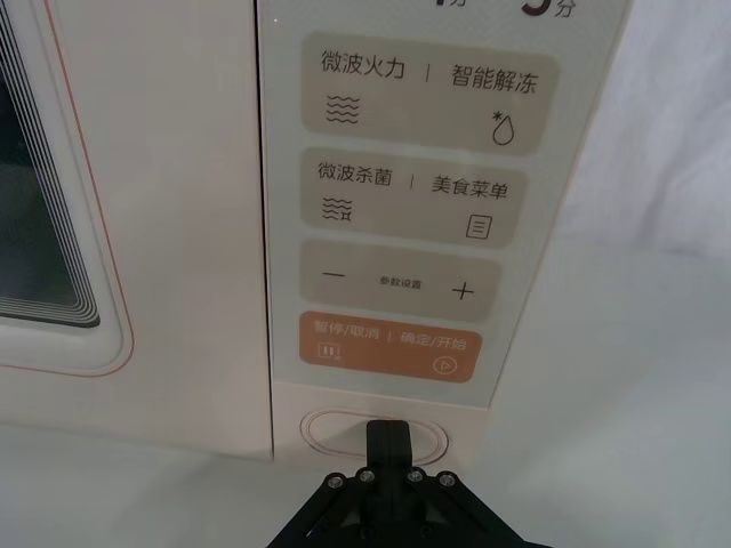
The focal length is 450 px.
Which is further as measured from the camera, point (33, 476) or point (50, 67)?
point (33, 476)

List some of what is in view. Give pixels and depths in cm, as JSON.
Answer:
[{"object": "orange key", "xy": [388, 346], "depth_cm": 14.7}, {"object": "control panel", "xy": [428, 184], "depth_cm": 11.6}, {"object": "button", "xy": [332, 429], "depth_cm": 17.4}]

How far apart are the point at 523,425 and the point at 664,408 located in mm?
91

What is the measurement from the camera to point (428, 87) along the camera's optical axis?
4.07 inches

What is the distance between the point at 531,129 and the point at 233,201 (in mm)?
80

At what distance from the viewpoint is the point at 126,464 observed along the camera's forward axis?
0.652 feet

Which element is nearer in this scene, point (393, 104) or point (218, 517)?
point (393, 104)

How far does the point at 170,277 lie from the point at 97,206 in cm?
2.9

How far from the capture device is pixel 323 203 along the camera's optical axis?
122 mm

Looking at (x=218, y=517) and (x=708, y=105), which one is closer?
(x=218, y=517)

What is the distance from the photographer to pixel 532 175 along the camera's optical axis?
11.2 centimetres

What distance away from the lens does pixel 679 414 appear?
0.255 meters

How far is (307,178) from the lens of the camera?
11.9cm

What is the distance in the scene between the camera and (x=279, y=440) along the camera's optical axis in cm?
18.2

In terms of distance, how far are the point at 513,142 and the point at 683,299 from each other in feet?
1.094

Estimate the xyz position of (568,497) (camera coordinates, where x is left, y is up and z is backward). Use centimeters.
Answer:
(-9.4, -10.2, -20.7)

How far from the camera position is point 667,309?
34.1 centimetres

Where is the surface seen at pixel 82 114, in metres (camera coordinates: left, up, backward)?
(0.074, 0.042, -0.117)
